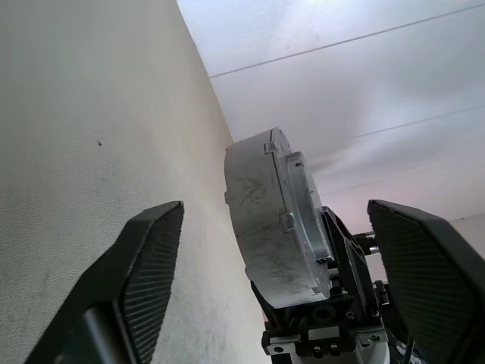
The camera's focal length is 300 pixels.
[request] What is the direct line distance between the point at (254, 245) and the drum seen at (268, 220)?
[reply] 0.4 in
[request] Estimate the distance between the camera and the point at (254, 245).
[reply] 4.3 in
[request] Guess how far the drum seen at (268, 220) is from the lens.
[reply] 4.2 in
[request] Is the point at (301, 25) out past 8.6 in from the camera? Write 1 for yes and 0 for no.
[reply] 1
